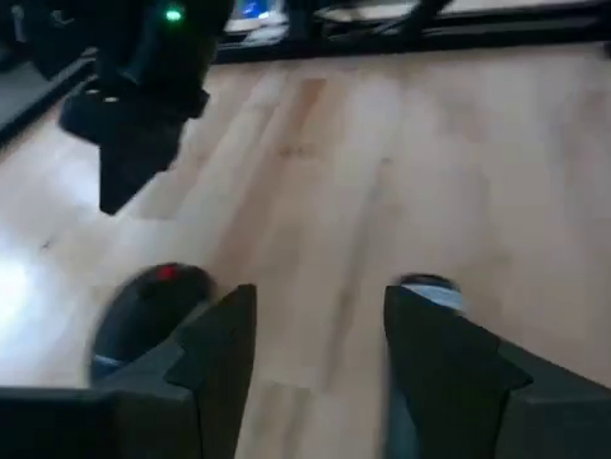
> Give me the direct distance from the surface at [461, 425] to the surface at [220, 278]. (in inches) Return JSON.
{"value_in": 10.2}
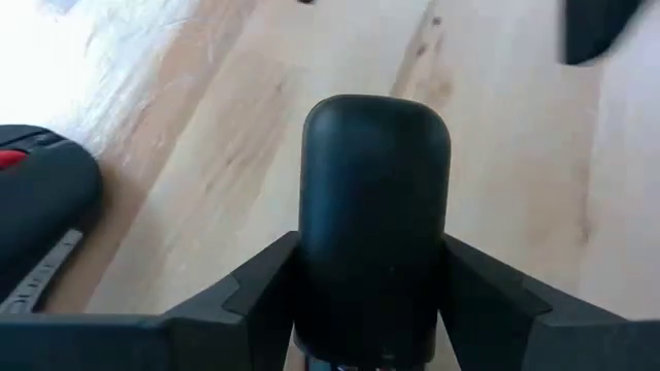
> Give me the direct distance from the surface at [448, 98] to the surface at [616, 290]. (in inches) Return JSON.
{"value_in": 4.1}
